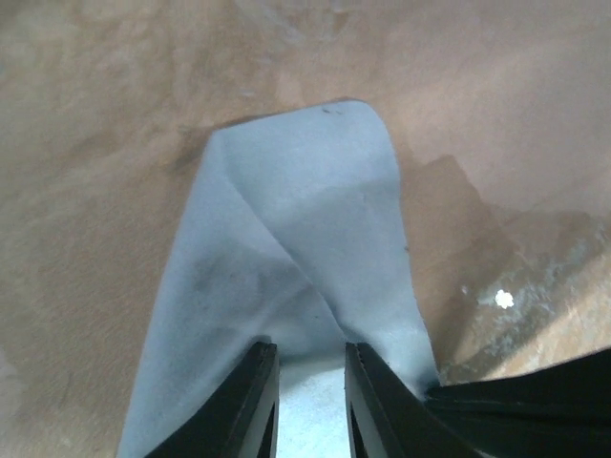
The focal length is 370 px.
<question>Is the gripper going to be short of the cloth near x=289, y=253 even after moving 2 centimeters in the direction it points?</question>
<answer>no</answer>
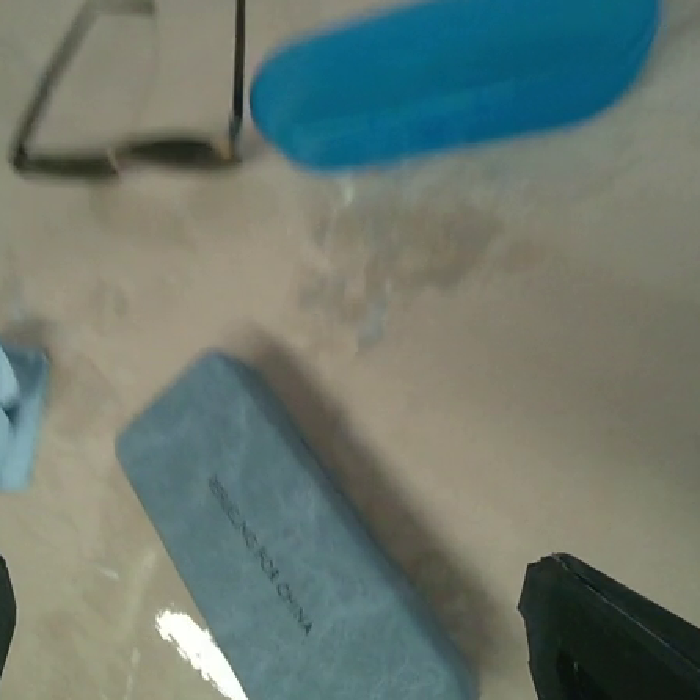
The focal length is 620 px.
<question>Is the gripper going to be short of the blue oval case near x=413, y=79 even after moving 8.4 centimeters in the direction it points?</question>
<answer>yes</answer>
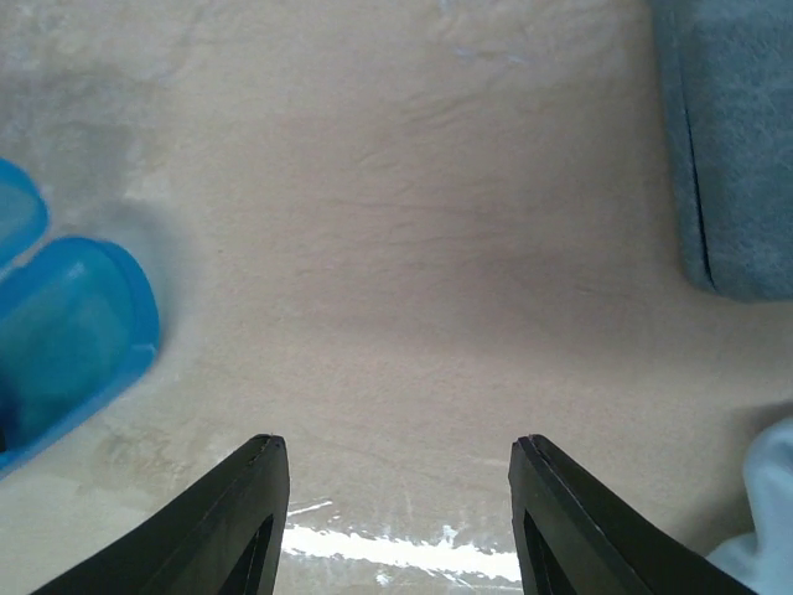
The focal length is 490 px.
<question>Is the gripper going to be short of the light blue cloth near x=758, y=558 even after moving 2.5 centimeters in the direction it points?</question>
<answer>no</answer>
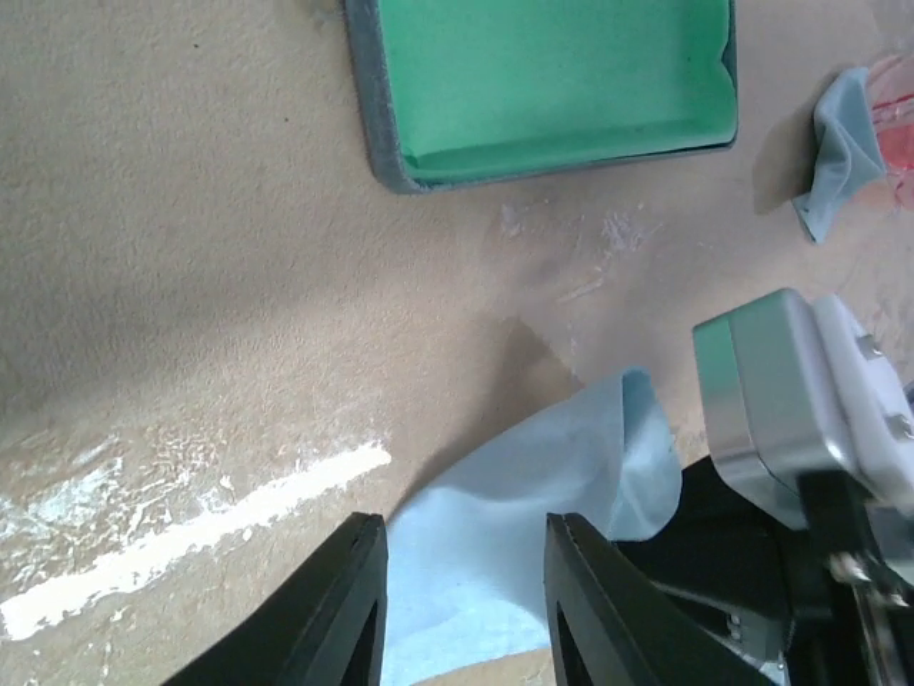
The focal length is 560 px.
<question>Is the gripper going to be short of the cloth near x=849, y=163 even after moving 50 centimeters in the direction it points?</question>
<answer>no</answer>
